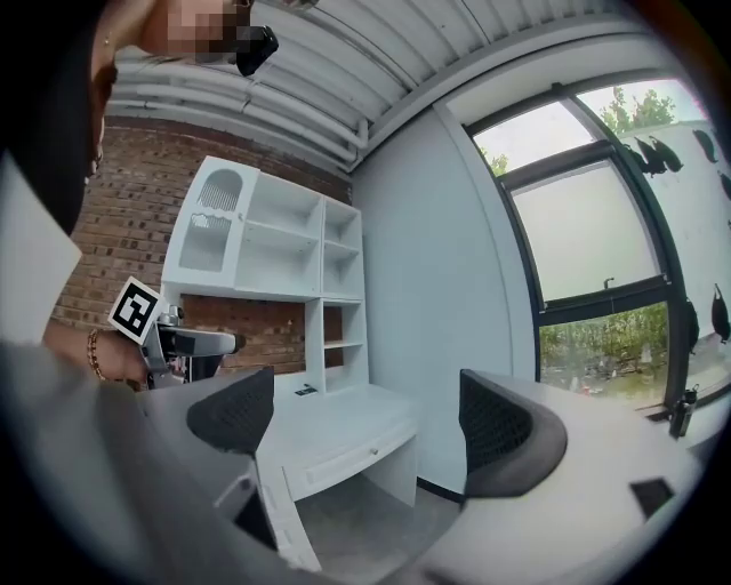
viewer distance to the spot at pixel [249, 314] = 88.0 cm
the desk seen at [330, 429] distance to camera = 48.9 cm
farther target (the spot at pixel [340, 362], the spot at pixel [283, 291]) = The spot at pixel [340, 362]
